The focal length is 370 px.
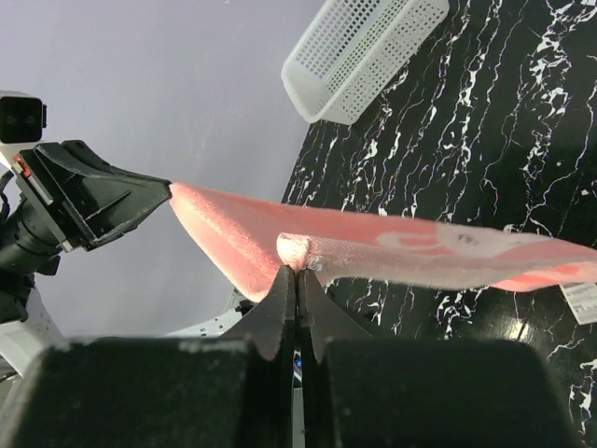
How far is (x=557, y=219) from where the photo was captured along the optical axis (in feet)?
1.42

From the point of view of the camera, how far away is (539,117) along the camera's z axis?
1.579ft

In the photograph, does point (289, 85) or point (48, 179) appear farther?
point (289, 85)

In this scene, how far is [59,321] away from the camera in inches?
29.14

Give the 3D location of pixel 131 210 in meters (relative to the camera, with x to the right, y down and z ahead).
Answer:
(-0.155, -0.016, 0.331)

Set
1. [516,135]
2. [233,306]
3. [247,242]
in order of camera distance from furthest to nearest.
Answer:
1. [233,306]
2. [516,135]
3. [247,242]

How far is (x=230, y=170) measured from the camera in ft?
2.84

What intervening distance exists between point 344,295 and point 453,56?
45.4cm

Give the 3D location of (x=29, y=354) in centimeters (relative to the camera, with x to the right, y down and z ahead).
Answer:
(-33.5, 15.5, 44.4)

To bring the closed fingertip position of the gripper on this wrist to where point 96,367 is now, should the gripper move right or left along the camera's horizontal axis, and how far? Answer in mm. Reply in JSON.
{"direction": "left", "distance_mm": 17}

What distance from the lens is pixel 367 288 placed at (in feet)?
2.04

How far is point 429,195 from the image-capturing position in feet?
1.90

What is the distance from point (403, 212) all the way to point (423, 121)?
16.4 centimetres

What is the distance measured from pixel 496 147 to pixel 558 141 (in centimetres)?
7.6

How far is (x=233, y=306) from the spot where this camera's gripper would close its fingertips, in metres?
0.81

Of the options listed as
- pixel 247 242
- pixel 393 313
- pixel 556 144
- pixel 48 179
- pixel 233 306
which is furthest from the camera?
pixel 233 306

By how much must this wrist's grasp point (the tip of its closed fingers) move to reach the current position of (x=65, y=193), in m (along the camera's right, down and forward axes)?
(-0.207, -0.050, 0.170)

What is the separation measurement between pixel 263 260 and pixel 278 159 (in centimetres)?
77.5

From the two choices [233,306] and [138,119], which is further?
[233,306]

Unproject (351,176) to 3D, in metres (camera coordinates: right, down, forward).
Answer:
(0.098, -0.102, 0.731)

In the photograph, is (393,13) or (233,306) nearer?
(393,13)

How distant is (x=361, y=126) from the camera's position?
749 millimetres

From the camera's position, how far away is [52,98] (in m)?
0.65

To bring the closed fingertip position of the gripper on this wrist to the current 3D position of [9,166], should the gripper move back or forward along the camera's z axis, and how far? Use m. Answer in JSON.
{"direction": "forward", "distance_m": 0.166}

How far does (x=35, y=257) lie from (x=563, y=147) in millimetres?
612

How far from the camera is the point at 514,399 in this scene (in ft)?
0.10

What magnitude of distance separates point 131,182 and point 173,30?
0.55 meters
